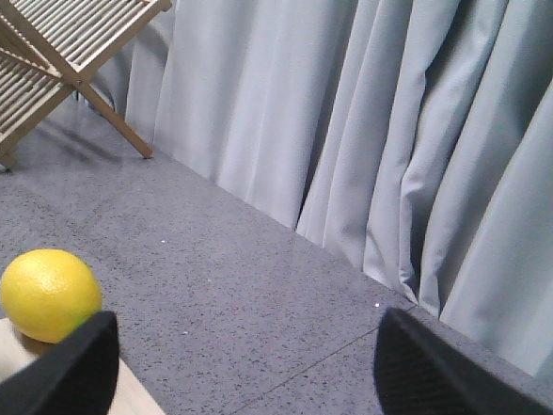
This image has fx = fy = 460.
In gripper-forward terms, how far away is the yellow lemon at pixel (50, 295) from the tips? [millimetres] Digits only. 190
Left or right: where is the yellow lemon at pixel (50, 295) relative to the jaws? left
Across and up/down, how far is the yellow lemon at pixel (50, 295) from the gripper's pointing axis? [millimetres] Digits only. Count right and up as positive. [-142, -96]
